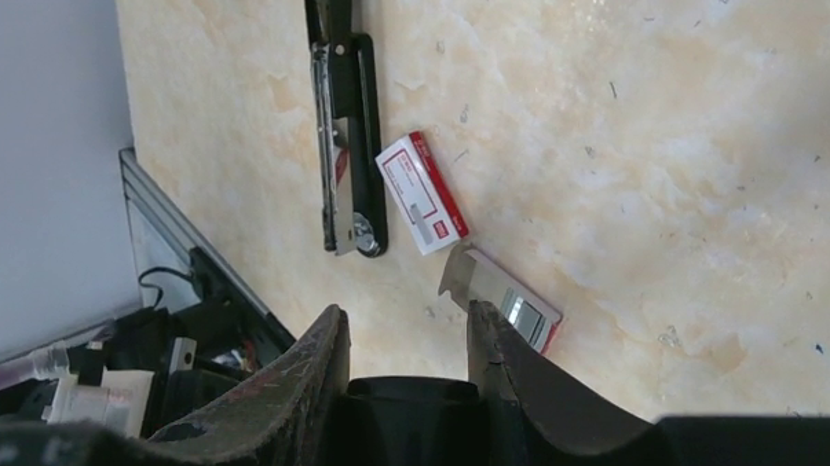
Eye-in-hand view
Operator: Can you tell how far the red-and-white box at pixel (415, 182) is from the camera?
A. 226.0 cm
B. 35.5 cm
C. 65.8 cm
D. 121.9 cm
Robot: B. 35.5 cm
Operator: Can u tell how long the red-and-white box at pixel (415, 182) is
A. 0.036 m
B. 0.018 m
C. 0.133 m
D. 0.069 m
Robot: D. 0.069 m
